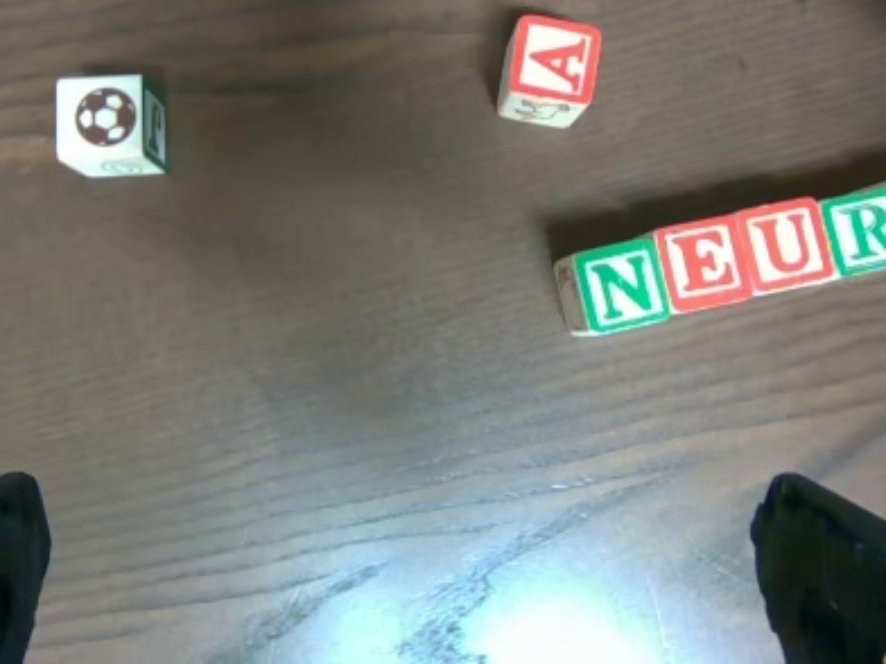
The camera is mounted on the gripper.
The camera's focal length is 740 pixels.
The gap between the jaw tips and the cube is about 0.201 m.
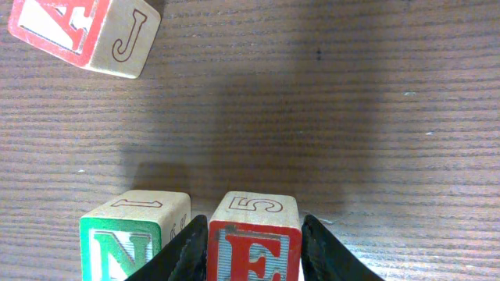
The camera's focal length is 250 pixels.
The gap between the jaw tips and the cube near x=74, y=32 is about 0.088 m.
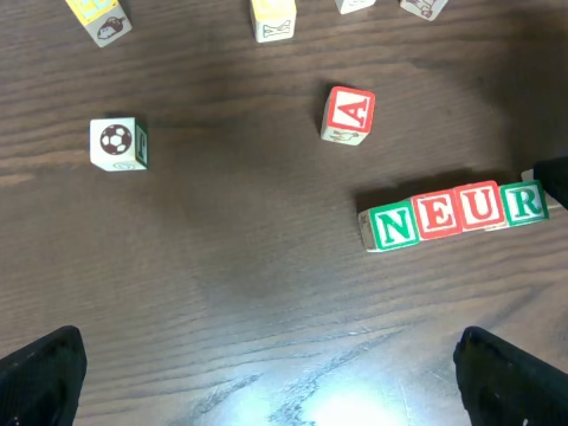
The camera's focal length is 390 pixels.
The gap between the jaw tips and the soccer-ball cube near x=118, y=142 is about 0.202 m.
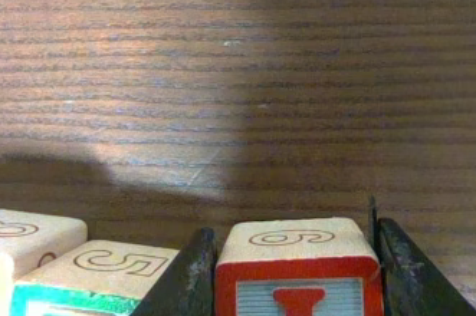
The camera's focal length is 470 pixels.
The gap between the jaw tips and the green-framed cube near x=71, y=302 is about 0.042 m.
